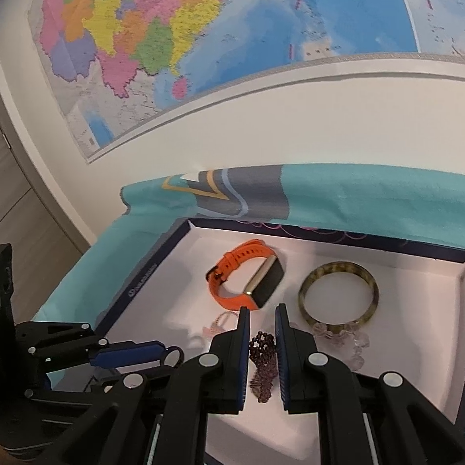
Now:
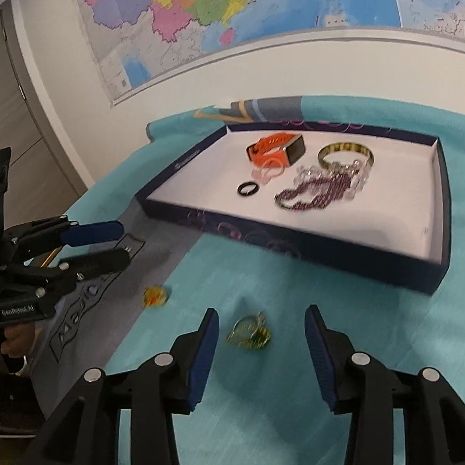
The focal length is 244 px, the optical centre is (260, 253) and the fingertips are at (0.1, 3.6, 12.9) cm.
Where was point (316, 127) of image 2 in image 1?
[299, 233]
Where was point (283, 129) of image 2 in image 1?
[255, 232]
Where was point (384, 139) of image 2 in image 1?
[396, 253]
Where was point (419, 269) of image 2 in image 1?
out of view
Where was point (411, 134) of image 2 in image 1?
[435, 248]
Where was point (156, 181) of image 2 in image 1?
[112, 314]
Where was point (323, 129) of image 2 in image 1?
[308, 237]
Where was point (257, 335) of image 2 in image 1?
out of view
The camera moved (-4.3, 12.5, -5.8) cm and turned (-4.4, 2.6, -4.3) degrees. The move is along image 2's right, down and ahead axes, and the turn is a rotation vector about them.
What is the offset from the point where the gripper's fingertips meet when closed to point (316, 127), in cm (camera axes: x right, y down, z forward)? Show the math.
In image 1: (299, 233)
Lens distortion: too large to triangulate
Depth by eye ≈ 26.8 cm
Right of the camera ≈ 6.9 cm
Down from the camera ≈ -15.6 cm
Offset = (right, down, depth) − fingertips = (6.9, -15.6, 26.8) − (0.1, 3.6, 12.9) = (6.8, -19.2, 13.9) cm
Would closing now pinch that exact spot? no
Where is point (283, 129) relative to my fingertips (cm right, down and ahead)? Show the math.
In image 1: (255, 232)
Lens distortion: too large to triangulate
Depth by eye ≈ 29.4 cm
Right of the camera ≈ 3.0 cm
Down from the camera ≈ -16.5 cm
Offset = (right, down, depth) − fingertips = (3.0, -16.5, 29.4) − (0.1, 3.6, 12.9) = (2.9, -20.1, 16.5) cm
Would closing now pinch that exact spot? no
